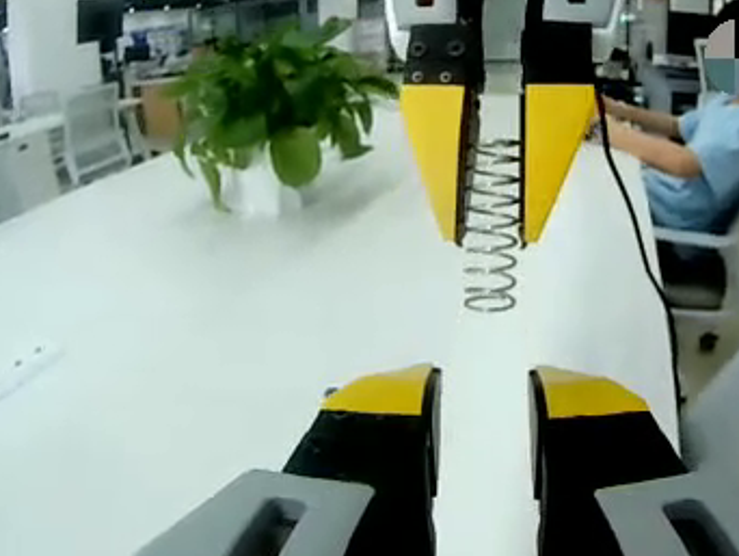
| less depth (the point at (184, 135) vs the point at (160, 161)) | point at (184, 135) |
| the point at (413, 27) camera range (millimetres) | 128 |
| estimated depth of the point at (720, 528) (millimetres) | 45 |
| the point at (372, 487) depth value (millimetres) | 73 |
| measured distance the point at (184, 135) to the point at (160, 161) (millimetres) | 466 |
